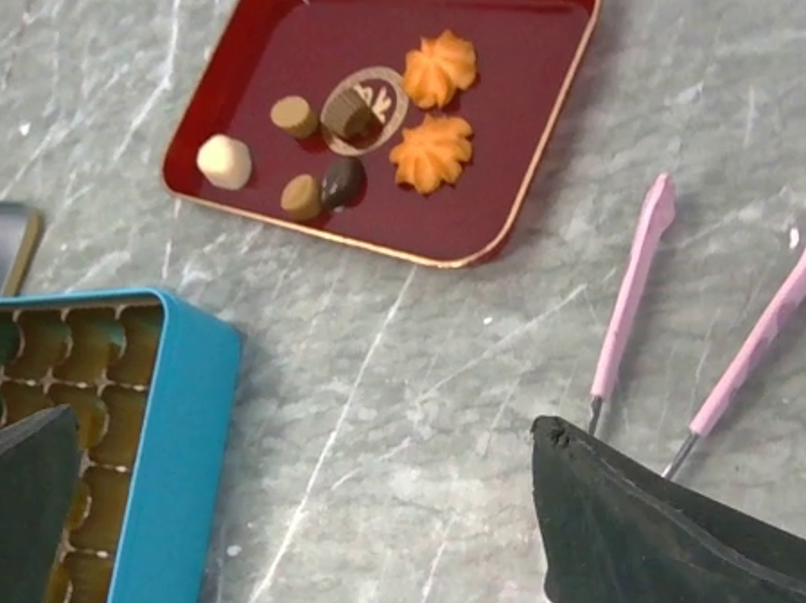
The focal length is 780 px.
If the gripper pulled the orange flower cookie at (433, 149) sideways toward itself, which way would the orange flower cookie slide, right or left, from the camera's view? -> Left
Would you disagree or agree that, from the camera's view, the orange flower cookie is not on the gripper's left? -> Agree
